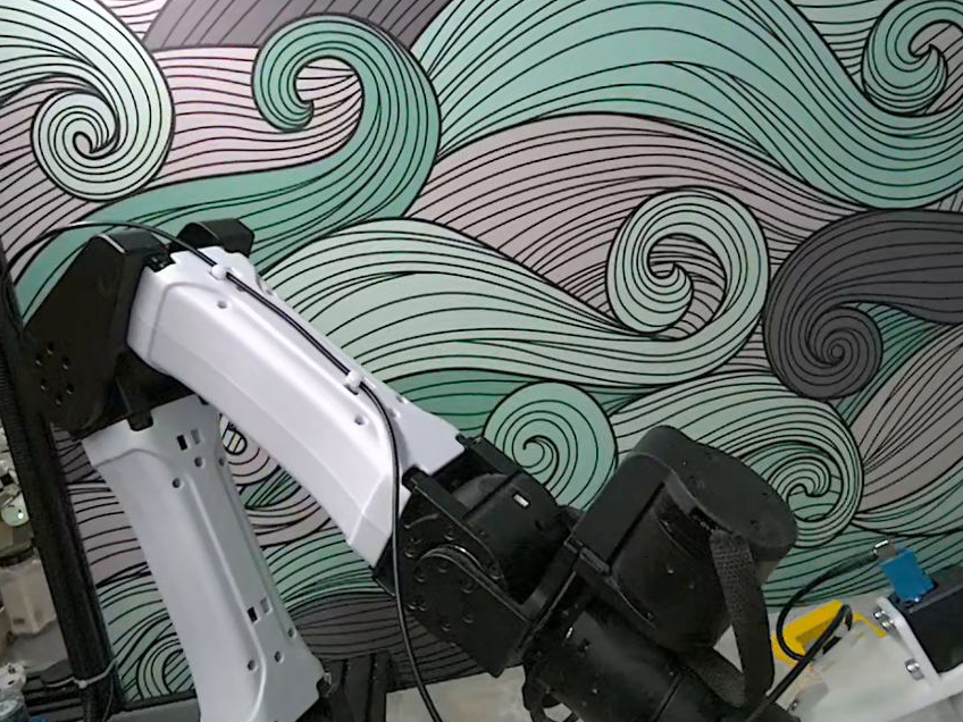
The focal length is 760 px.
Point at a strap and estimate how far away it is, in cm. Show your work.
Position in the image: (731, 552)
Opposite edges: (726, 529), (765, 692)
Size in the image = sqrt((765 - 726)^2 + (692 - 529)^2) = 168 px
Real size ≈ 6.7 cm
Distance from the camera = focal length * real size / size in the image = 760 * 6.7 / 168 = 30.3 cm
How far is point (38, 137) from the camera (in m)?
0.677
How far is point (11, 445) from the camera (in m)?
0.693
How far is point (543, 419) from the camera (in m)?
0.795
